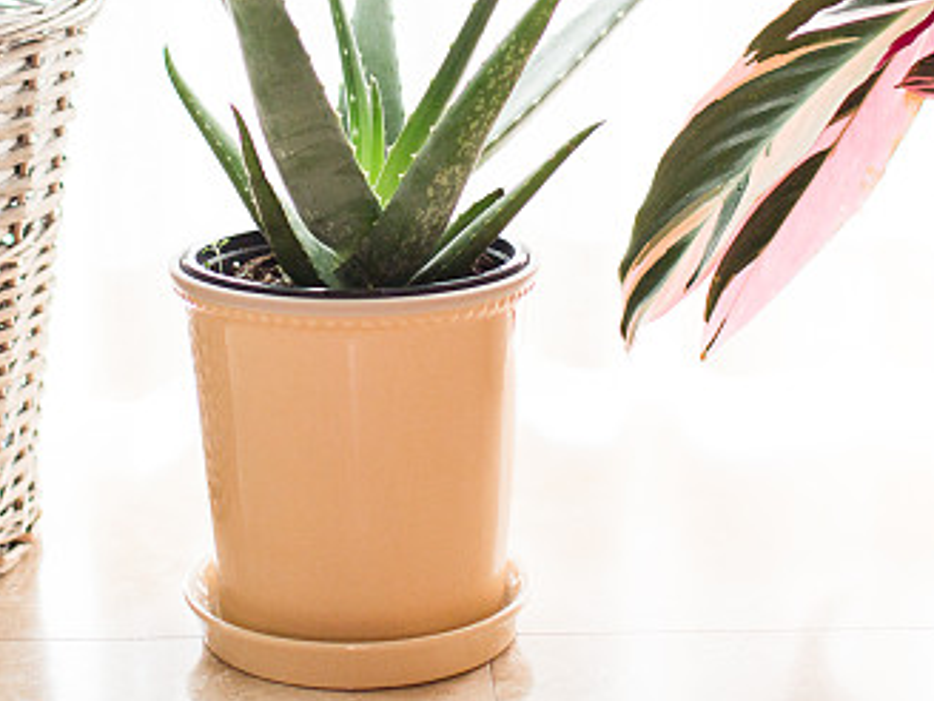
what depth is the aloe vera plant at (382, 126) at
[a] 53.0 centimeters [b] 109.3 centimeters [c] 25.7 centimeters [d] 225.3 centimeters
[b] 109.3 centimeters
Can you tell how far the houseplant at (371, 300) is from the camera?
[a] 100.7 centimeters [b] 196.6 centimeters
[a] 100.7 centimeters
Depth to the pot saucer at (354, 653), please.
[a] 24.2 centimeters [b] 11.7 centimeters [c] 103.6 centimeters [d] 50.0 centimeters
[c] 103.6 centimeters
